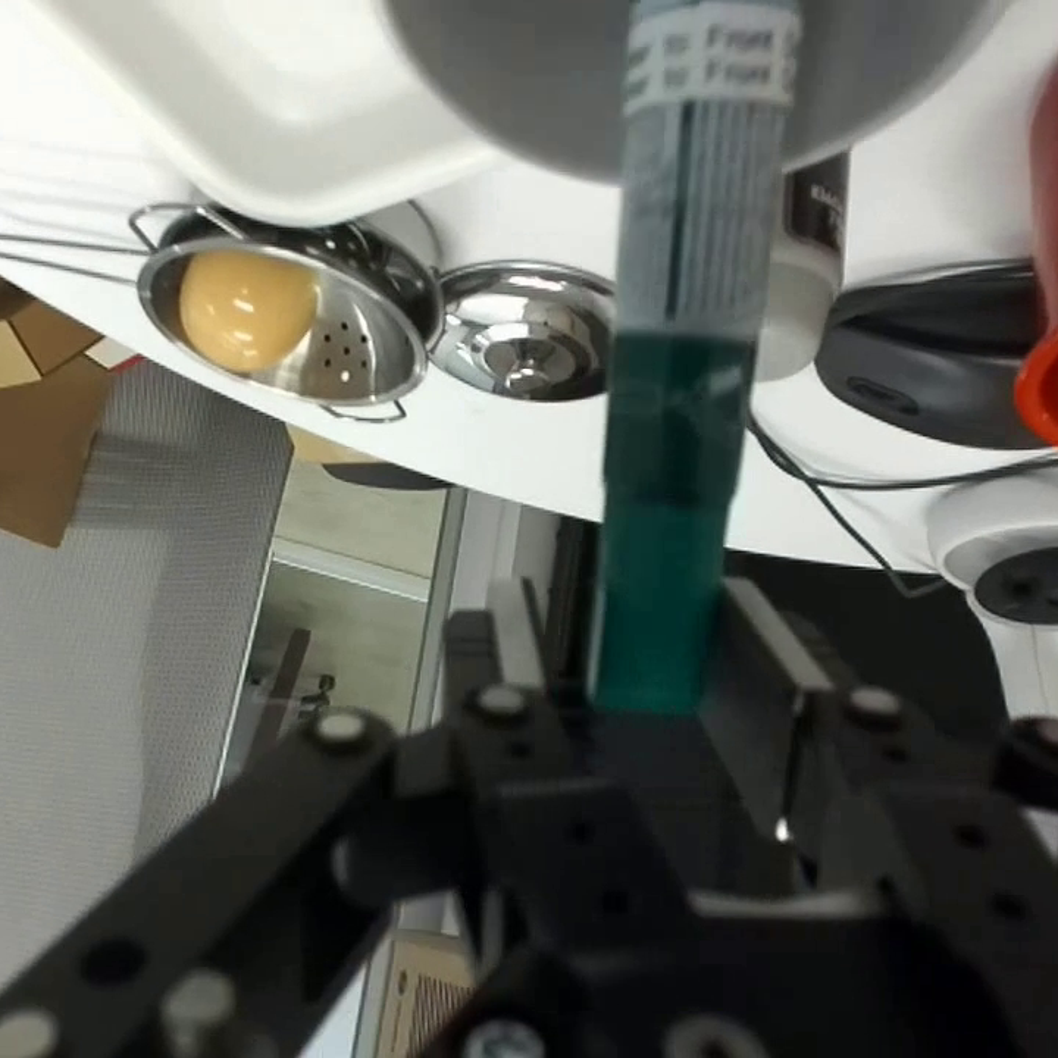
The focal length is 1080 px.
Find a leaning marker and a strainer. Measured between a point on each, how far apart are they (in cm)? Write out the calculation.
Leaning marker: at (682, 360), depth ≈ 13.7 cm
Strainer: at (357, 348), depth ≈ 37.7 cm
Difference across the image ≈ 6.9 cm
Depth difference = 37.7 − 13.7 = 24.0 cm
Total distance = √(difference across the image² + depth difference²) = √(6.9² + 24.0²) = 25.0 cm
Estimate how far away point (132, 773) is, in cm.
76.4
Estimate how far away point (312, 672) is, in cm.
360.0
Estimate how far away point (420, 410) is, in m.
0.48
